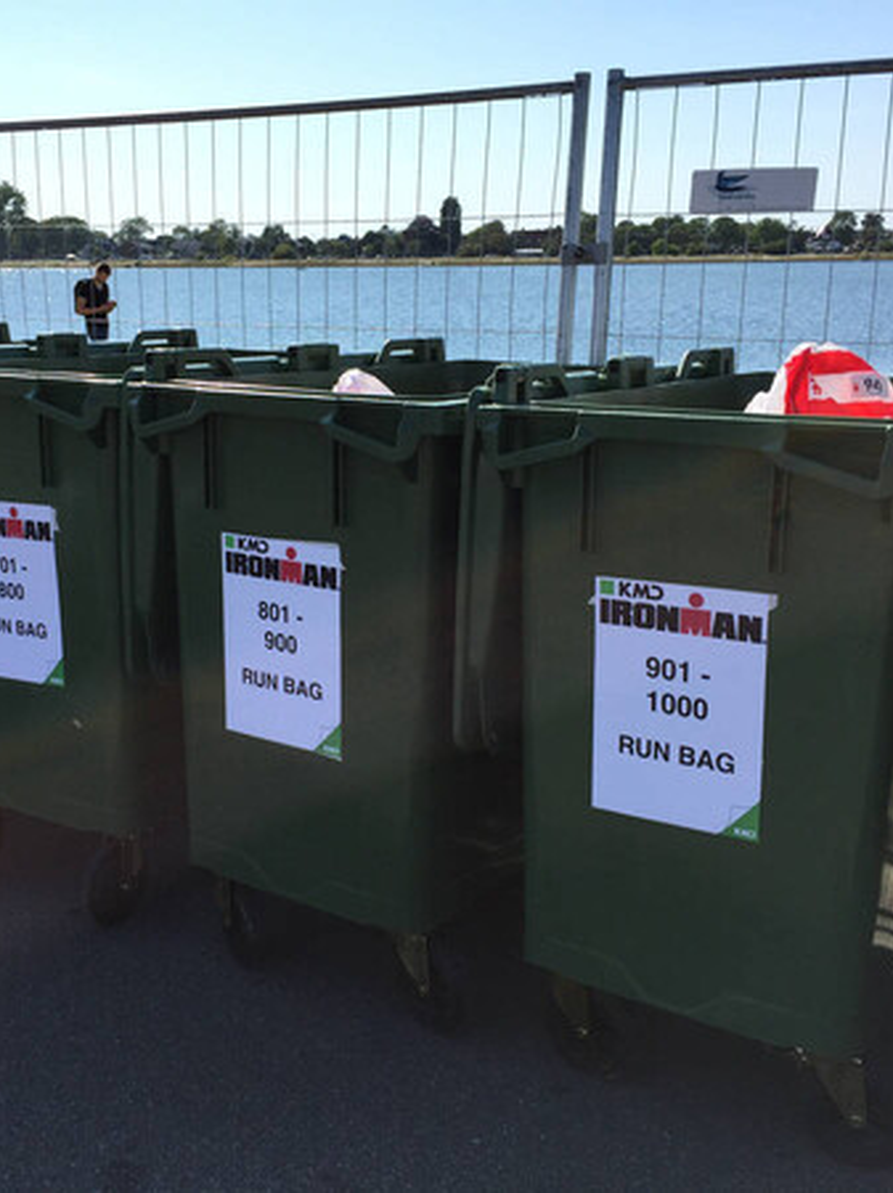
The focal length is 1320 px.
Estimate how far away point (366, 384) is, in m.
3.517
